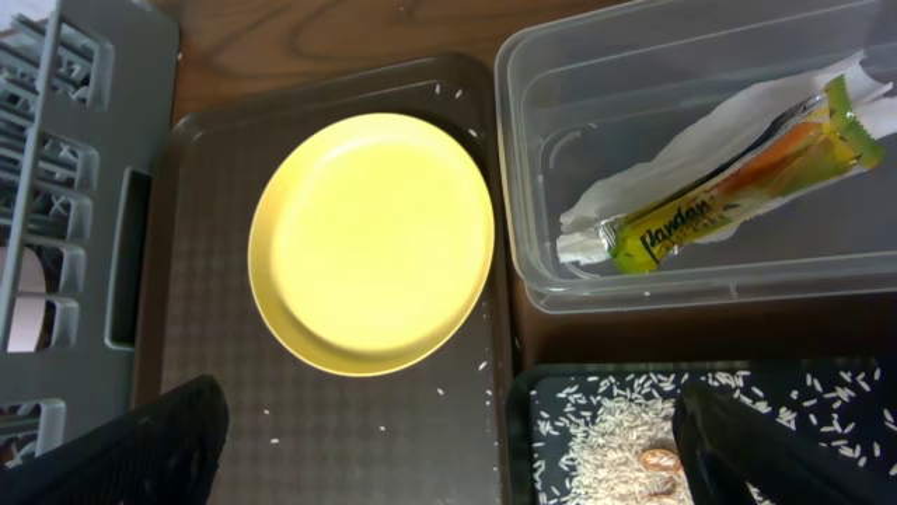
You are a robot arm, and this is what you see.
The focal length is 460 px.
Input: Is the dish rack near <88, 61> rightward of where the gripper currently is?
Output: nope
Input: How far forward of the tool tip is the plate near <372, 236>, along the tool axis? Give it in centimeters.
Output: about 23.5 cm
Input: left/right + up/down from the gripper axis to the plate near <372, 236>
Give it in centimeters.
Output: 5.4 cm to the left, 5.8 cm down
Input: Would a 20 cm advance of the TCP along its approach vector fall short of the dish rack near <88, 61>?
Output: yep
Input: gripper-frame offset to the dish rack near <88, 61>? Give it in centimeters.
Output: 28.9 cm to the left, 5.9 cm up, 32.0 cm forward
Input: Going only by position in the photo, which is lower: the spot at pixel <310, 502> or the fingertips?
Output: the spot at pixel <310, 502>
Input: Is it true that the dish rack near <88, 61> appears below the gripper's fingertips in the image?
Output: nope
